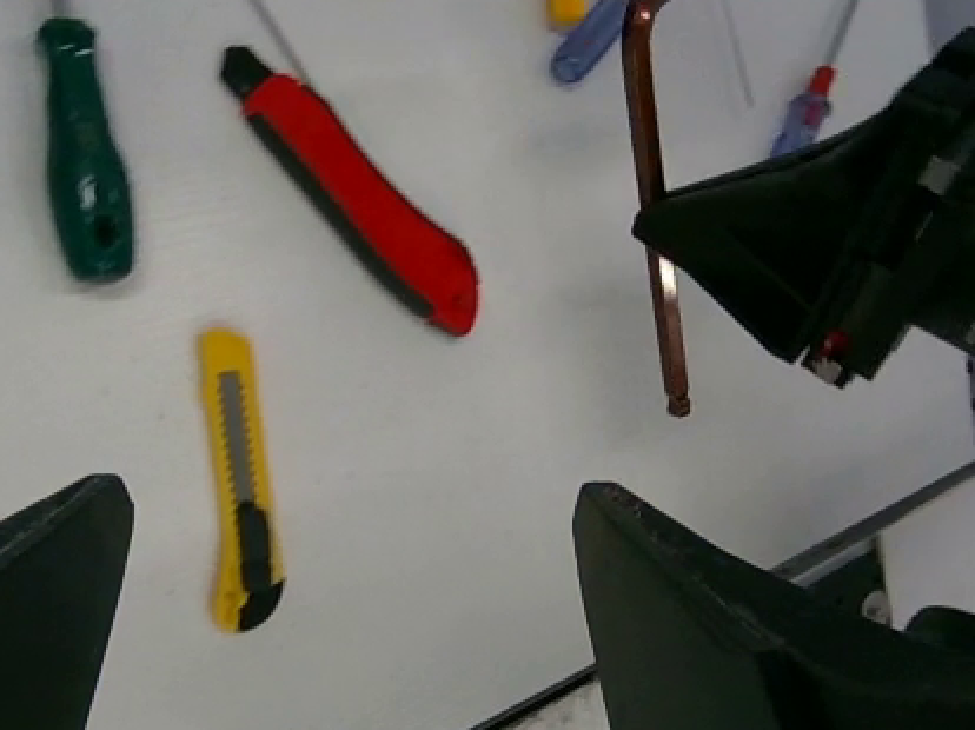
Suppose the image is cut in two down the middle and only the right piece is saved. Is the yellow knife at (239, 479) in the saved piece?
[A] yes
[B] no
B
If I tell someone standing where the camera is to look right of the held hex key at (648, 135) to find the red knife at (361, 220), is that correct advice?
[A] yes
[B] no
B
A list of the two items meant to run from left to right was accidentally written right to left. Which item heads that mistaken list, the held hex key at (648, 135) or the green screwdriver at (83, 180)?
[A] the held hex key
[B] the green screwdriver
A
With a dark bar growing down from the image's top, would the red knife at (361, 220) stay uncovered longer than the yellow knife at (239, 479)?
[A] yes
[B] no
B
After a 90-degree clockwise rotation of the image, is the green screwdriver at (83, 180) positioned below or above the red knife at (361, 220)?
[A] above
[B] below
A
